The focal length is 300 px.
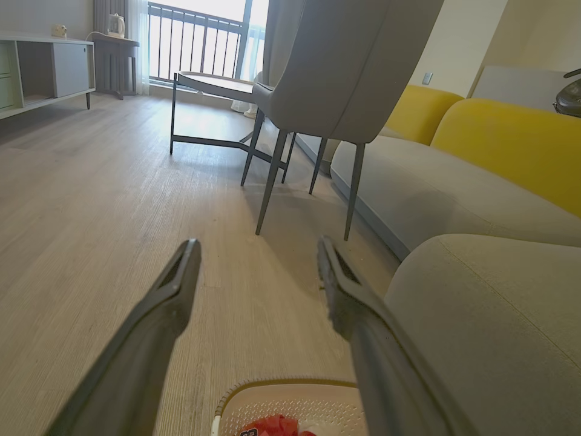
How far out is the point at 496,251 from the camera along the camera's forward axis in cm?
62.4

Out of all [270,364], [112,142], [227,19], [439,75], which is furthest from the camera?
[227,19]

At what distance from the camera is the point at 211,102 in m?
3.581

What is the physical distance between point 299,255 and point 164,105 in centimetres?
272.8

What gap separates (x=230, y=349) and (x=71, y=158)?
139.6cm

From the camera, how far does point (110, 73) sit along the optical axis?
3.004 meters

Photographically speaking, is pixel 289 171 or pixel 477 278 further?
pixel 289 171

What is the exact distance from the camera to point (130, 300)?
2.447 feet

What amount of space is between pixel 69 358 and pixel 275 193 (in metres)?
1.147

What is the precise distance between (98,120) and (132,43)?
4.233 ft

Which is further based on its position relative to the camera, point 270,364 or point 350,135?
point 350,135

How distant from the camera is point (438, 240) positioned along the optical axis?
0.681 m

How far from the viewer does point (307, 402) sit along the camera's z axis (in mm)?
515

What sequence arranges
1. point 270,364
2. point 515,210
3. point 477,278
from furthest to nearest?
point 515,210 → point 270,364 → point 477,278

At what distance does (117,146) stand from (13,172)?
0.608 meters

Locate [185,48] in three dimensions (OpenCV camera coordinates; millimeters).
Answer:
(-1304, -2110, 3494)

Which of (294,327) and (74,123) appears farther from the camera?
(74,123)

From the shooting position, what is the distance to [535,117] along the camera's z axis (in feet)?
4.645

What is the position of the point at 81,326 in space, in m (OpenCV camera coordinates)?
(-0.486, 0.254, 0.649)

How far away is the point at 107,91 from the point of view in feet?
10.118

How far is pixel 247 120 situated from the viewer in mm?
3151

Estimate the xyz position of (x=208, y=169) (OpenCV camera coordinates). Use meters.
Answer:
(-0.478, -0.281, 1.681)

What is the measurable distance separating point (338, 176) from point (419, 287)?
45.49 inches
